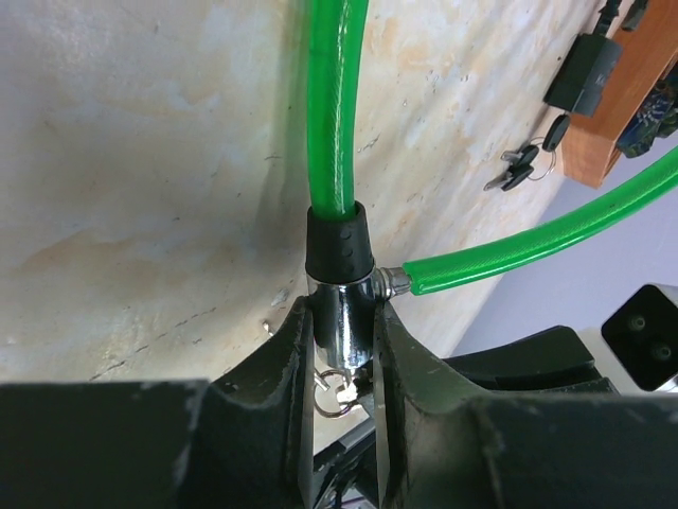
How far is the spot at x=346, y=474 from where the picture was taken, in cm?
That's 44.4 centimetres.
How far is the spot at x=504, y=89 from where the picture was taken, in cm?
That's 22.1 centimetres.
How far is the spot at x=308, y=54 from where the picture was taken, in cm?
That's 9.6 centimetres.
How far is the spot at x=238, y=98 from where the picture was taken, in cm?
That's 9.3 centimetres.
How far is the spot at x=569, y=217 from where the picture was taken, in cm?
That's 15.7 centimetres.
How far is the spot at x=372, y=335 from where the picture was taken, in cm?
That's 14.0 centimetres.
